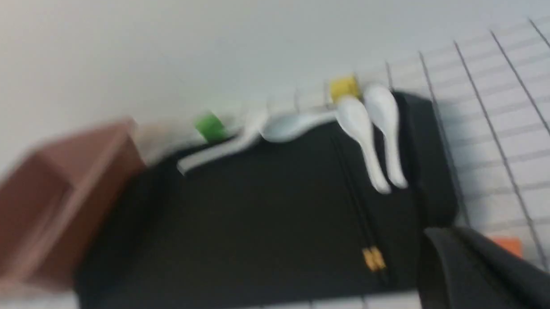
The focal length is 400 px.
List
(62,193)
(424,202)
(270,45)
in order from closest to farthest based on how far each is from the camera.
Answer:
(424,202)
(270,45)
(62,193)

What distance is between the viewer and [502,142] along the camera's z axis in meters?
0.409

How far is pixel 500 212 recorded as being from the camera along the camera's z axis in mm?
359

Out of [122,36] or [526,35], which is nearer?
[526,35]

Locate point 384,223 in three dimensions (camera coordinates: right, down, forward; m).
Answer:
(0.110, 0.069, 0.401)

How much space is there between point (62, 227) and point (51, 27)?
13.04 inches

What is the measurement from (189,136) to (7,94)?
0.345 m

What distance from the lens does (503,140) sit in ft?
1.347

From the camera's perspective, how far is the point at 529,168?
37.6cm

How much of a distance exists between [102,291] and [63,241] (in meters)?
0.077

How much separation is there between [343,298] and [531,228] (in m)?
0.172

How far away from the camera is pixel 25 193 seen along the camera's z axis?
675 mm

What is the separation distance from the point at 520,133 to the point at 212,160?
39.8cm

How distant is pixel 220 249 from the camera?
469mm

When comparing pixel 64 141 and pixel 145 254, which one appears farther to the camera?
pixel 64 141

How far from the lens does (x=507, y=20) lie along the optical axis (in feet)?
1.754

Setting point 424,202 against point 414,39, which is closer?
point 424,202

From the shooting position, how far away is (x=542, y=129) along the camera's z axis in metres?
0.398

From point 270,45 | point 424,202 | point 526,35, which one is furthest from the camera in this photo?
point 270,45

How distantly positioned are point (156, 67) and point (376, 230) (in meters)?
0.454

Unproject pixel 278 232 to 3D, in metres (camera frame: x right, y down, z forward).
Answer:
(0.004, 0.088, 0.451)

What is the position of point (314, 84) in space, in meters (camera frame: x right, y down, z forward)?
(0.064, -0.112, 0.645)

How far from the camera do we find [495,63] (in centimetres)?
49.4
